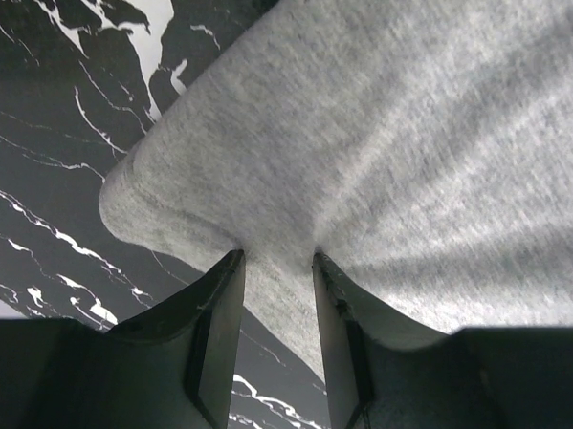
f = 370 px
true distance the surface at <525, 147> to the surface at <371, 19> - 58 millimeters
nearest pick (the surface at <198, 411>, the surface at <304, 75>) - the surface at <198, 411>
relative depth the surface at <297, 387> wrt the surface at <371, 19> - 138 millimeters
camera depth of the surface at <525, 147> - 107 millimeters
